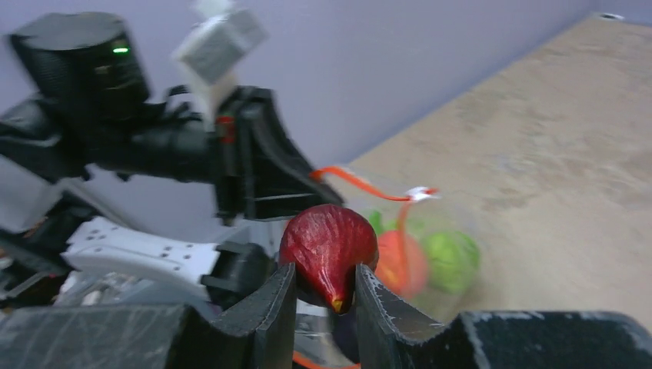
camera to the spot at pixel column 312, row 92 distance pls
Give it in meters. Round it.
The spot at pixel column 312, row 92 sits about 0.64 m away.
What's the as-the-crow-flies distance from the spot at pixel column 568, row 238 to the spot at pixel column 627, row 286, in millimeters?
72 mm or so.
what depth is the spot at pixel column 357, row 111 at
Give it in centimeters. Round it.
Its depth is about 68 cm.
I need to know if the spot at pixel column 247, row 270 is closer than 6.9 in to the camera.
No.
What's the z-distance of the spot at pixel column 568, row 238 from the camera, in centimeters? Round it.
The depth is 39 cm.
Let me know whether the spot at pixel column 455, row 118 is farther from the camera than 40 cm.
Yes.
